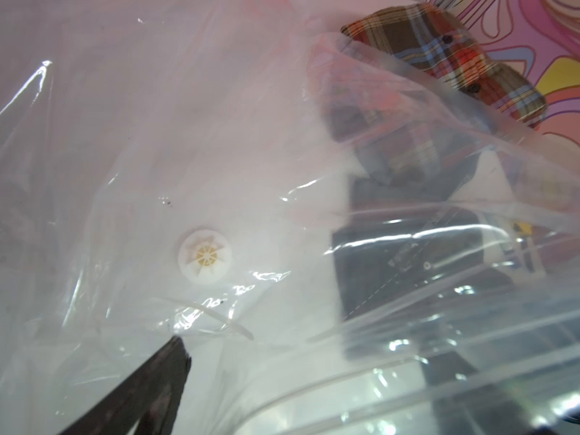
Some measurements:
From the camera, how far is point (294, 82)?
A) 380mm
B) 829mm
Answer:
A
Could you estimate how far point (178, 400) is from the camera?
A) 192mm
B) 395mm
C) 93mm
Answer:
C
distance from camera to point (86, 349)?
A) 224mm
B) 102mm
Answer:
A
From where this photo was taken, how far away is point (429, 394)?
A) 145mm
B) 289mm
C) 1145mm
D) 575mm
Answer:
B
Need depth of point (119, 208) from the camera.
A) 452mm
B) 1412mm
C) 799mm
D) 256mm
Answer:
D
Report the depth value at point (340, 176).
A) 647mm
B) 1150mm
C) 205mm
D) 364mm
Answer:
D
